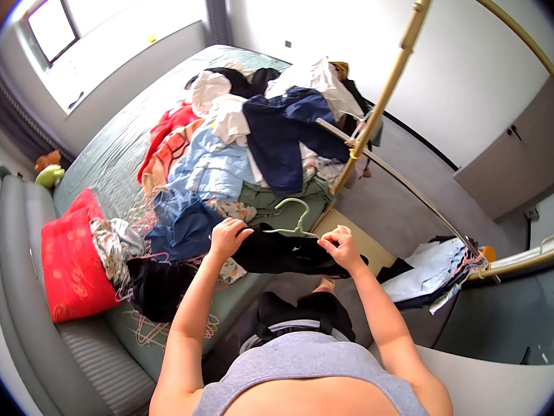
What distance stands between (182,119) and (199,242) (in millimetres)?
712

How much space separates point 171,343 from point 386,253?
138.1 cm

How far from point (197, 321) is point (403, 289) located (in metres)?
0.93

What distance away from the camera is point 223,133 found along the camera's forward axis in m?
0.90

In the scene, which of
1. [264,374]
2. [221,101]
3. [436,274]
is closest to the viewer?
[264,374]

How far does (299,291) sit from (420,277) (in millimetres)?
1231

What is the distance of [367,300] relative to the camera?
0.41 metres

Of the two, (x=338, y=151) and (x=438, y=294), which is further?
(x=338, y=151)

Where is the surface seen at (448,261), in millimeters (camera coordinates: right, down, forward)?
(794, 248, 730)

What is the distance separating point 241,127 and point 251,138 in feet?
0.23

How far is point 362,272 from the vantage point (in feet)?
1.42

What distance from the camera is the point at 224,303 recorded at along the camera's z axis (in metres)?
0.84

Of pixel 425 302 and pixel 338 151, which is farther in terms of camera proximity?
pixel 338 151

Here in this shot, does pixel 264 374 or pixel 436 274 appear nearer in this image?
pixel 264 374

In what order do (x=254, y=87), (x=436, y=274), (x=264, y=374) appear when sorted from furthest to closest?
1. (x=254, y=87)
2. (x=436, y=274)
3. (x=264, y=374)

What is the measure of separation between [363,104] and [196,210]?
100.4 centimetres

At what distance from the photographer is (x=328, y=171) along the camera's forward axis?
0.99 m

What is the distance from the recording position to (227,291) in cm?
86.9

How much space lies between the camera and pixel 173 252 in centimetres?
83.8

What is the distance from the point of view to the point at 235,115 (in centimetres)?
90.0

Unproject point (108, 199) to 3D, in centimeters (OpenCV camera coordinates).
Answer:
(-105.9, -5.6, 102.6)

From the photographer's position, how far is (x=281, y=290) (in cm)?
195.4

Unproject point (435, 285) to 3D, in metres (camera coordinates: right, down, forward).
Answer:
(0.669, 0.328, 0.675)
